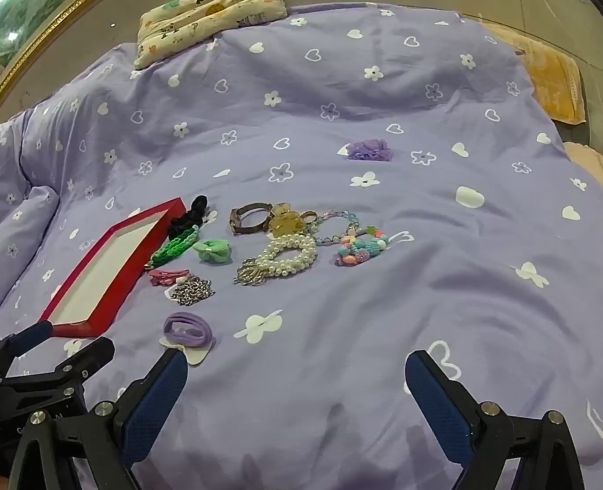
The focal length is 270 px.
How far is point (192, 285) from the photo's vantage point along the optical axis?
0.279 meters

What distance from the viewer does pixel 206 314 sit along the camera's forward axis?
0.765 ft

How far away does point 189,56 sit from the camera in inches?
22.70

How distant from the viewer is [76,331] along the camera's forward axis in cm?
22.8

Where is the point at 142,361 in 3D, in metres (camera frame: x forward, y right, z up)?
(0.191, -0.138, -0.098)

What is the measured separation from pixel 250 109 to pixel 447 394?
684mm

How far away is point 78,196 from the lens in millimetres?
654

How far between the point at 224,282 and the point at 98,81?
79.5cm

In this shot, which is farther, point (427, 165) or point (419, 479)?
point (427, 165)

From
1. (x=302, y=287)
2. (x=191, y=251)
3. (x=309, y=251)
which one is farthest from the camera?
(x=191, y=251)

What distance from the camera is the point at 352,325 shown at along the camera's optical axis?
0.182 metres

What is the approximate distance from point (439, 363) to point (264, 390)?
0.116m

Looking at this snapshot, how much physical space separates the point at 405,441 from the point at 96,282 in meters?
0.472

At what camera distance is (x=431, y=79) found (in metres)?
0.488

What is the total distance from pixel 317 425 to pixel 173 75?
808 mm

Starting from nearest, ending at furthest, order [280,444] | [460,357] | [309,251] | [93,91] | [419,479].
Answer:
1. [419,479]
2. [280,444]
3. [460,357]
4. [309,251]
5. [93,91]

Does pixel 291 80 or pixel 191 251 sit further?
pixel 291 80

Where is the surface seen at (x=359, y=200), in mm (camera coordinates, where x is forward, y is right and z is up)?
(336, 73, 56)

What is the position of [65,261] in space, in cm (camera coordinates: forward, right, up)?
(45.9, -54.9, -2.1)

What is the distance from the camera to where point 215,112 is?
617mm

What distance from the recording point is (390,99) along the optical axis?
1.726 feet

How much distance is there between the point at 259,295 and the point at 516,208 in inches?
12.28
